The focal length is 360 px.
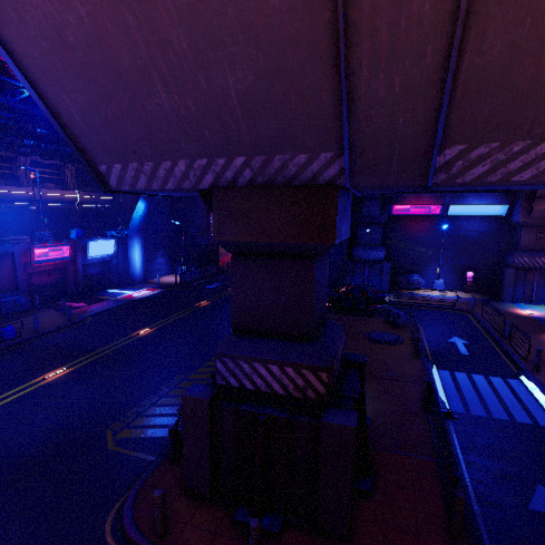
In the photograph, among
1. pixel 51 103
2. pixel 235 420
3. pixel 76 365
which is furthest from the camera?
pixel 76 365

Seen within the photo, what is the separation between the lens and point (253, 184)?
7.48m

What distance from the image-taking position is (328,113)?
19.3 feet

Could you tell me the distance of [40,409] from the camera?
497 inches

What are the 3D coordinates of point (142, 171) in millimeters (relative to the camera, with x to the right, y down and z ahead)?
(-2888, -2232, 7877)

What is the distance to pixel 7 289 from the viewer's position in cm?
2463

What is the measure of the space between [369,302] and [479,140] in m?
19.4

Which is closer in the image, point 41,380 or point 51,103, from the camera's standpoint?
point 51,103

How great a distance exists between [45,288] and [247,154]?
27.9 metres

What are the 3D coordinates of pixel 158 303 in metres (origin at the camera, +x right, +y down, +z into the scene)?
(-9.10, 2.50, 28.14)

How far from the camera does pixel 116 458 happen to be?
400 inches

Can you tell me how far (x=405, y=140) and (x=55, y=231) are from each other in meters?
37.7

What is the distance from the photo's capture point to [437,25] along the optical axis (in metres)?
4.66

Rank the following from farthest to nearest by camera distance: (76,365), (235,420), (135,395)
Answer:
(76,365) → (135,395) → (235,420)

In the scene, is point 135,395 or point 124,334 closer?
point 135,395

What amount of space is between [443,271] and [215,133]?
3248 centimetres

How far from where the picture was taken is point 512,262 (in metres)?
29.7

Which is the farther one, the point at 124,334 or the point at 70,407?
the point at 124,334

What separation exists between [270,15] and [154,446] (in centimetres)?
1117

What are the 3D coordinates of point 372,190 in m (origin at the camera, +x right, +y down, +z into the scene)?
(2.21, -1.82, 8.03)

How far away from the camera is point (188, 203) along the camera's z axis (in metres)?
39.9

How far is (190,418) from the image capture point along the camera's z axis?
8.25 meters

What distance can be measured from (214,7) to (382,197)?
2881cm
